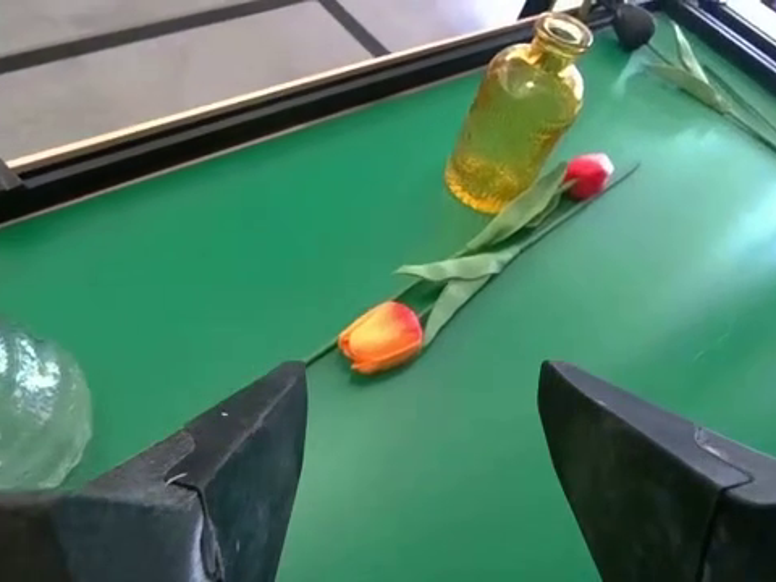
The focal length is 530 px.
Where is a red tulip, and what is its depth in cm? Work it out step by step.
Position in the image: (589, 172)
Edge pixels: (572, 182), (610, 163)
Size in the image = √((610 - 572)² + (182 - 163)²) = 42 px
Actual size ≈ 3.2 cm
Distance = focal length · actual size / size in the image = 530 · 3.2 / 42 = 40.4 cm
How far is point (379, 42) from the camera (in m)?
1.874
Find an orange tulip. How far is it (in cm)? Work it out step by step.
Position in the image: (382, 337)
Edge pixels: (348, 361), (419, 316)
Size in the image = √((419 - 348)² + (361 - 316)²) = 84 px
Actual size ≈ 4.7 cm
Distance = focal length · actual size / size in the image = 530 · 4.7 / 84 = 29.7 cm
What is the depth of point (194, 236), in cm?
32.3
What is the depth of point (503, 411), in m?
0.305
